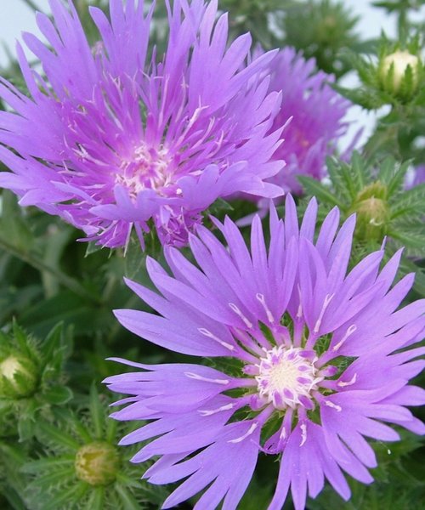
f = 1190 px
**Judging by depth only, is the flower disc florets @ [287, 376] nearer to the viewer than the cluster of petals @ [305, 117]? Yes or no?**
yes

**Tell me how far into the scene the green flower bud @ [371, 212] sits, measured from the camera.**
299 mm

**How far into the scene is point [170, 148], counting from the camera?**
315 mm

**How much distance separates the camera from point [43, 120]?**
294 mm

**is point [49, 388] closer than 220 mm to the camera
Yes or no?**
no

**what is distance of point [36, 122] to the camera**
292 mm

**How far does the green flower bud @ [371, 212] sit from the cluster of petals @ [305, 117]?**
83 mm

